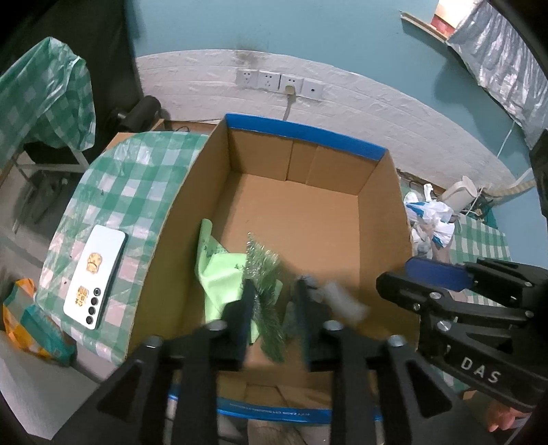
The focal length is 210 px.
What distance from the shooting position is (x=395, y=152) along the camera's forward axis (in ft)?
2.688

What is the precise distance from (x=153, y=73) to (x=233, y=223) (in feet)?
2.999

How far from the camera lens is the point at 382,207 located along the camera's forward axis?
24.4 cm

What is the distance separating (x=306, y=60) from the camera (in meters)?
0.559

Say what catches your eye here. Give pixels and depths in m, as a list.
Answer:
- scourer (265, 291): 0.131 m
- box (380, 218): 0.245 m
- checked cover (113, 191): 0.299 m

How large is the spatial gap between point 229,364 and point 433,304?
0.321ft

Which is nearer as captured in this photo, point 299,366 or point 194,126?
point 299,366

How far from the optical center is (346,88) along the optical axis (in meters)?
0.624

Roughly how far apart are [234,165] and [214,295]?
0.680 feet

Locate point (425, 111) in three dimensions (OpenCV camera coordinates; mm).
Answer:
(623, -486, 579)

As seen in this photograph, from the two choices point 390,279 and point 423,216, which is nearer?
point 390,279

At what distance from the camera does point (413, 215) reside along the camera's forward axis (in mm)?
279

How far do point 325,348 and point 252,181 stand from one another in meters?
0.296

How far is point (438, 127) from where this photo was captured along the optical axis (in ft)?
2.004

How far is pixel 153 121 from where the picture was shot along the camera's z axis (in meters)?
0.756

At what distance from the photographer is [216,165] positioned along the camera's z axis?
26.1 centimetres

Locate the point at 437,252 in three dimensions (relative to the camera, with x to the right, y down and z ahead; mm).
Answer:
(278, 37, 273)

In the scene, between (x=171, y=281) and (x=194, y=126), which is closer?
(x=171, y=281)
